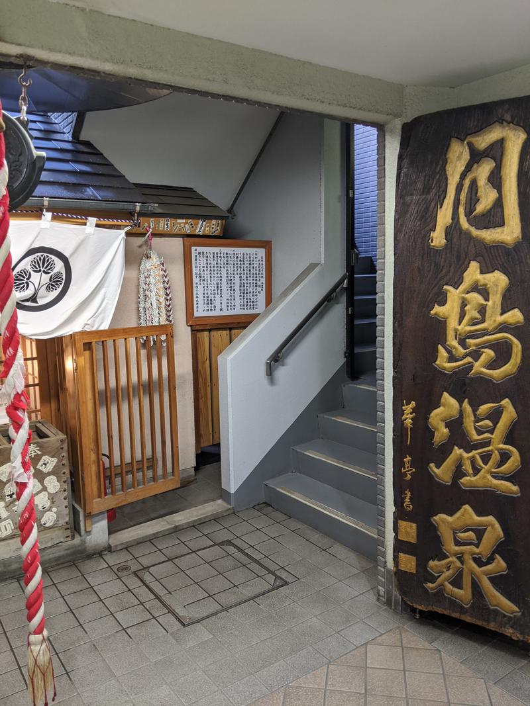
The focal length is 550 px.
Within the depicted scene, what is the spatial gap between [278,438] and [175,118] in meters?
3.51

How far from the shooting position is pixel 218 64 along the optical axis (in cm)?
264

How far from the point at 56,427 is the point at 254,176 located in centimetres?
359

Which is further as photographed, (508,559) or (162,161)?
(162,161)

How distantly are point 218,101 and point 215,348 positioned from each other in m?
2.65

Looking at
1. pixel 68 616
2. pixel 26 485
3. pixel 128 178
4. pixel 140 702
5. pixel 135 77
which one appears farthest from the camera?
pixel 128 178

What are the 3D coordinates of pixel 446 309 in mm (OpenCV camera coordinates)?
(1032, -248, 3139)

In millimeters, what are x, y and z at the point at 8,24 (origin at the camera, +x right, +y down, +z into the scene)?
(-976, -1255, 2107)

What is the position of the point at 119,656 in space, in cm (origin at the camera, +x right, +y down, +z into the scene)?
(-88, 184, 334)

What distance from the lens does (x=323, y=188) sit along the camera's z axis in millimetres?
5602

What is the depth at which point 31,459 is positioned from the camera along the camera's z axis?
14.1 feet

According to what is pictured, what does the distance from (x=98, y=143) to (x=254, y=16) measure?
12.2 feet

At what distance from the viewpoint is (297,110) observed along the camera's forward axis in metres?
3.09

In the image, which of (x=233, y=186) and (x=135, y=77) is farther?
(x=233, y=186)

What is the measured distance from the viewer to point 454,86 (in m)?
3.37

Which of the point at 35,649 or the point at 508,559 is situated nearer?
the point at 35,649

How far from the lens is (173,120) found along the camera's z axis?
5.81m

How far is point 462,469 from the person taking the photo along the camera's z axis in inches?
125

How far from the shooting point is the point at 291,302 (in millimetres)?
5508

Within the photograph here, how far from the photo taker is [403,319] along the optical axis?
131 inches

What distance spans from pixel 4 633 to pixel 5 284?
9.82 feet

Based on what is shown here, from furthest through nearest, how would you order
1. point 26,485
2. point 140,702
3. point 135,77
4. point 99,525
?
1. point 99,525
2. point 140,702
3. point 135,77
4. point 26,485

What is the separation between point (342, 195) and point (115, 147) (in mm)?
2400
